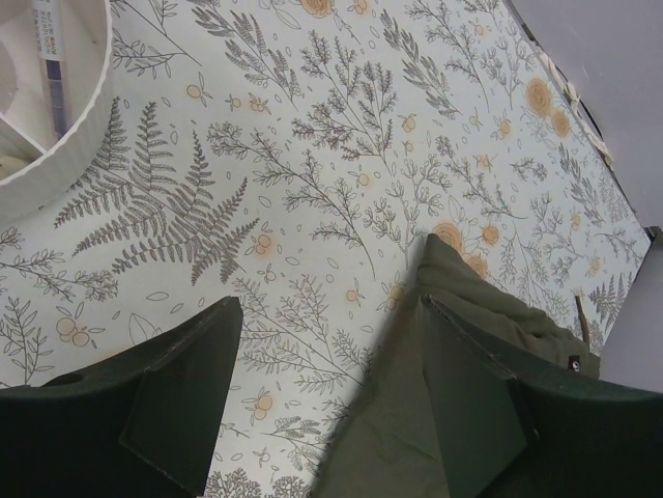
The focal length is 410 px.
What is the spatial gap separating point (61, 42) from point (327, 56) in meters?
0.188

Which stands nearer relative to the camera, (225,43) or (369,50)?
(225,43)

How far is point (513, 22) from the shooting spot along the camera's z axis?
15.83 inches

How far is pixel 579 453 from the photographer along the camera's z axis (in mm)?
55

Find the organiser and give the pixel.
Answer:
(41, 125)

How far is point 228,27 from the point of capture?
27.1 cm

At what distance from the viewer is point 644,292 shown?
50.6 cm

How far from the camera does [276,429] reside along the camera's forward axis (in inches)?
10.89

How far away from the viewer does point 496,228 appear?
0.380m

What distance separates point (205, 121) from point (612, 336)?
0.514m

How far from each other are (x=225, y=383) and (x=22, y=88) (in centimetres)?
19.4

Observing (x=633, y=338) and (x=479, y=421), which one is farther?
(x=633, y=338)

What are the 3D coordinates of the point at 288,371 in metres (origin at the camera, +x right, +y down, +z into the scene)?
(-0.030, 0.082, 0.282)

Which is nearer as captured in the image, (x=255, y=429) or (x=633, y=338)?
(x=255, y=429)

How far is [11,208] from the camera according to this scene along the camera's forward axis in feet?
0.571

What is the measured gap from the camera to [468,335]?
4.04 inches

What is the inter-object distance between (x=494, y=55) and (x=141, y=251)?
36.0 cm

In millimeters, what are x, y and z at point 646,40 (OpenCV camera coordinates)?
(307, -207, 393)
